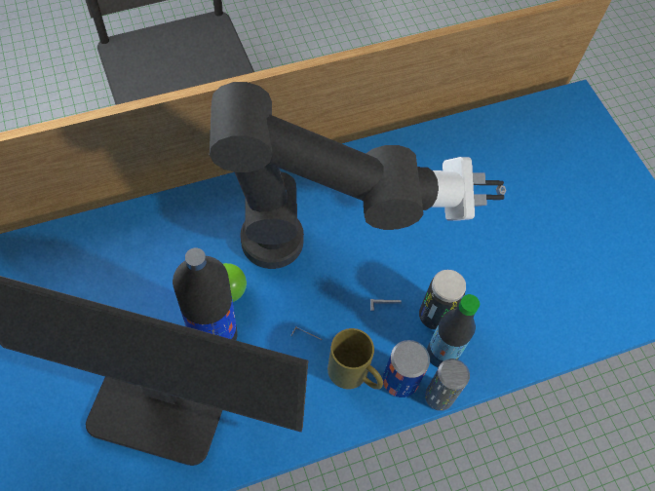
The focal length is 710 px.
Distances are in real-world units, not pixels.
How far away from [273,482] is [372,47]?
1.30 m

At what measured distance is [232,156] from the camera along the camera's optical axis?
1.08 metres

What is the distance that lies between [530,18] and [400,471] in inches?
52.06

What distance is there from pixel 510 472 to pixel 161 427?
1.29 m

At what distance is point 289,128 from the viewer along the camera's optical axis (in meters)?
1.09

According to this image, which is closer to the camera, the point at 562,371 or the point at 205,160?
the point at 562,371

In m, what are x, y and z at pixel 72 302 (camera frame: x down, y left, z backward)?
(0.072, 0.320, -0.892)

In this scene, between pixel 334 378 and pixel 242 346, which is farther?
pixel 334 378

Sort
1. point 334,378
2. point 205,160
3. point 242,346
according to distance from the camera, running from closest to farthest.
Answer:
point 242,346
point 334,378
point 205,160

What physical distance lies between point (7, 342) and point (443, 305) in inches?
28.73

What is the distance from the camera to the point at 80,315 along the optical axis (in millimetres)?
926

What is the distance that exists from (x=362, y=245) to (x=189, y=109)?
43.1 centimetres

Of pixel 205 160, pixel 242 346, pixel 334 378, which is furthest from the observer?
pixel 205 160

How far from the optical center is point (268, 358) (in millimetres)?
878

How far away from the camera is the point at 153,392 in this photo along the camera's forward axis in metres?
1.22

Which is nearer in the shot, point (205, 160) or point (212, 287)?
point (212, 287)

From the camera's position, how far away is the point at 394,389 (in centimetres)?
125.7

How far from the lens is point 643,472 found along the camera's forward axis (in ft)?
7.08

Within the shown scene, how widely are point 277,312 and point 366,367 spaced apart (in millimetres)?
230

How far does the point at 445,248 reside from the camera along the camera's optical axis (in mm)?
1442

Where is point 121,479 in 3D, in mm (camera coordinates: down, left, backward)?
(394, 346, -1194)

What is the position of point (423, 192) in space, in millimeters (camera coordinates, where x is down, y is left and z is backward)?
(-86, -155, -1153)

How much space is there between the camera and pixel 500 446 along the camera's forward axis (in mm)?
2173
